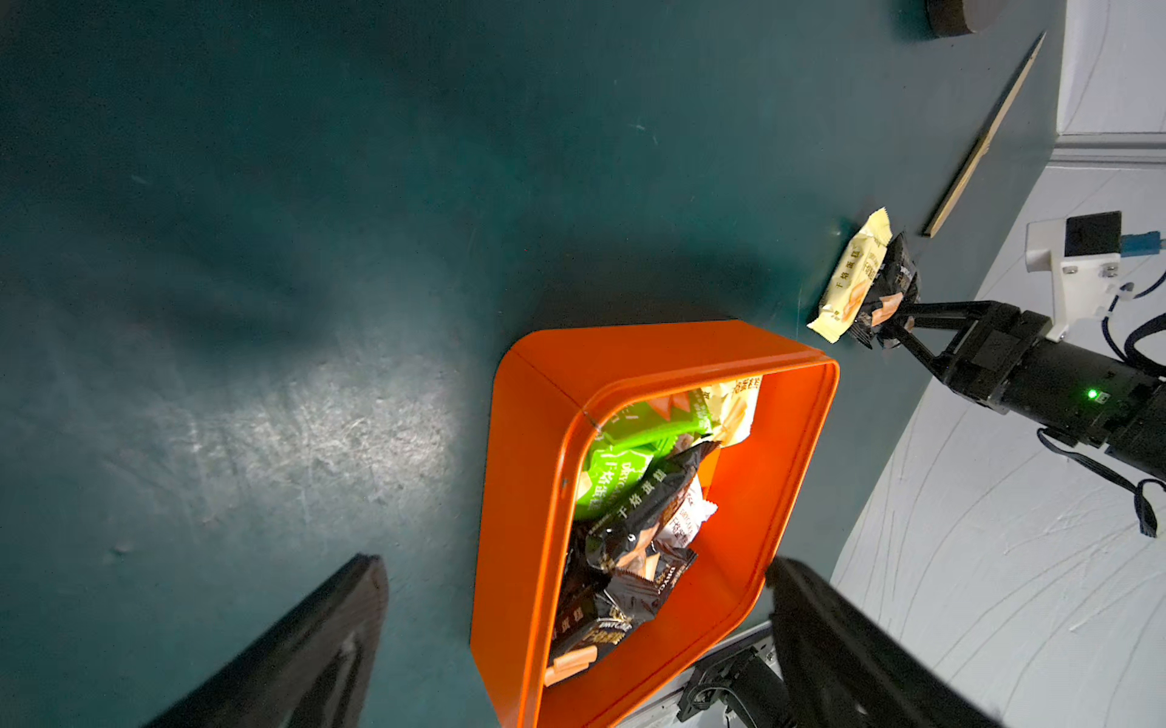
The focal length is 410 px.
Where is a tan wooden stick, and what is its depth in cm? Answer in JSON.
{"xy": [985, 139], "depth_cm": 38.0}
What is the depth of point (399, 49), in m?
0.112
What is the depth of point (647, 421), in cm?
17.8
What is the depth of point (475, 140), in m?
0.131
